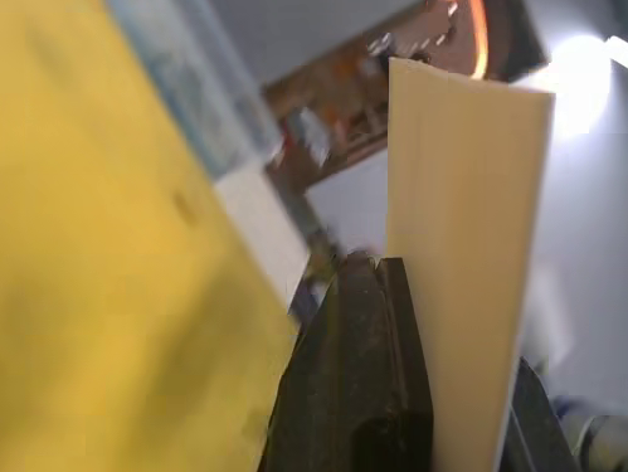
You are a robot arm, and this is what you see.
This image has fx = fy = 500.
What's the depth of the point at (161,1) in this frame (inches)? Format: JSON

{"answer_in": 18.3}

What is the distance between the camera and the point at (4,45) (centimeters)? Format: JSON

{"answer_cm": 27.8}

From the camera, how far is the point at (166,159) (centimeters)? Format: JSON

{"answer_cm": 40.6}

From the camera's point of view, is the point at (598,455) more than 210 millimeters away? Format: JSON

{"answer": true}

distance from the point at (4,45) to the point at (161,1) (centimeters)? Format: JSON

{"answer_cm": 21.9}

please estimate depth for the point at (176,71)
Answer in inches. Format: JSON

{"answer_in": 19.1}

